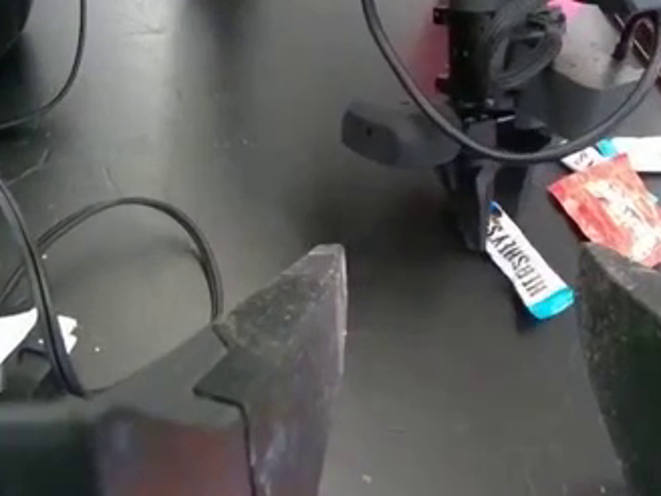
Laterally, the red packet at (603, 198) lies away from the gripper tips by thirteen centimetres right.
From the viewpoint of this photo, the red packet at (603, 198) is forty-seven centimetres away.
